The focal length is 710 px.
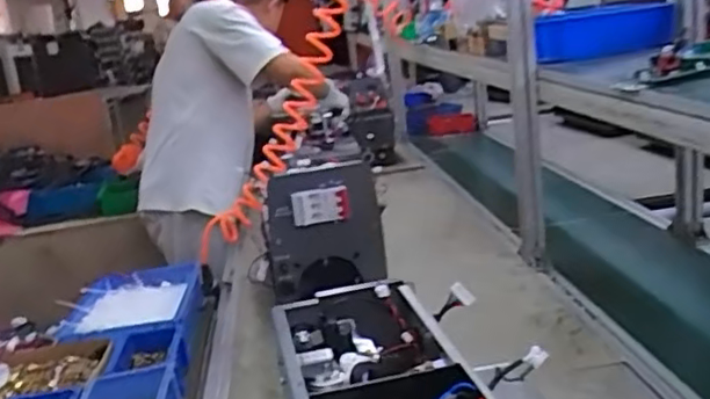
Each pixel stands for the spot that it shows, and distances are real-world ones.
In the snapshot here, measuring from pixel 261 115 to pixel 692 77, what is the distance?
145.7 centimetres

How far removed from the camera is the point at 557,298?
128.8 cm

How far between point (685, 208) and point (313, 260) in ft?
2.50

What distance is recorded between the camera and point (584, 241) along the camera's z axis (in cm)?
161.3

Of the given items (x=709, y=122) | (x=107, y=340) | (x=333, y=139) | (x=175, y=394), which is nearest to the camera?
(x=709, y=122)

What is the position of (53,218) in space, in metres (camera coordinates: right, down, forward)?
(-0.922, 0.059, 2.178)

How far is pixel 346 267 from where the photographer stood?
1224 mm

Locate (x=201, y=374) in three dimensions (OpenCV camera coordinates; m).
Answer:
(-0.263, 0.299, 1.215)

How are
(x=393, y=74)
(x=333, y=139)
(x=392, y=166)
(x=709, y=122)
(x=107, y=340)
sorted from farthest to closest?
1. (x=393, y=74)
2. (x=392, y=166)
3. (x=333, y=139)
4. (x=107, y=340)
5. (x=709, y=122)

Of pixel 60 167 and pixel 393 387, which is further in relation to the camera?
pixel 60 167

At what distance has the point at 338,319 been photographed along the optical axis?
0.92m

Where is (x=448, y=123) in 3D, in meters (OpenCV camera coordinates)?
(0.362, -0.294, 2.754)

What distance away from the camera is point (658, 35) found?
1.42 m

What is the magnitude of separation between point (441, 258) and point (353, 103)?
1.03m

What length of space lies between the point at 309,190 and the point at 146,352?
1.219 ft

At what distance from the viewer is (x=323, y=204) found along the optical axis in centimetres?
118.5

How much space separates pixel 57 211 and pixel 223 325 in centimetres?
110.2

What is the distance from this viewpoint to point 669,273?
1.45 metres

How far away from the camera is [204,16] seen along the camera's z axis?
194.5 cm

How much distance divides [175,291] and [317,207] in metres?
0.40

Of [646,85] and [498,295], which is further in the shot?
[498,295]

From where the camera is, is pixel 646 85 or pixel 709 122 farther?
pixel 646 85

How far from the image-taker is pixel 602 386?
102.2cm
